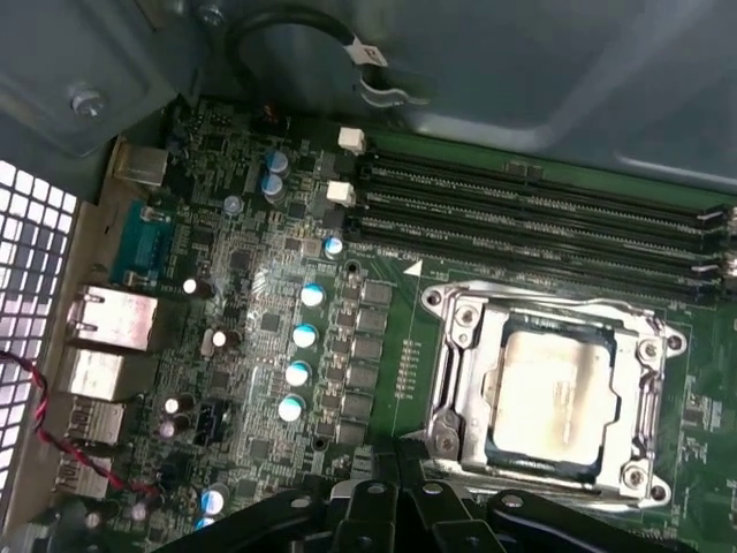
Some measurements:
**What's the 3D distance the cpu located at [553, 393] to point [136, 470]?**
15.2 centimetres.

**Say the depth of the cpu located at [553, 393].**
16.6 centimetres.

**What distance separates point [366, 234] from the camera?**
17.3 centimetres.

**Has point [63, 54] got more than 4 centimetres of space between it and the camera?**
Yes.

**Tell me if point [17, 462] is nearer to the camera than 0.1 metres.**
No.

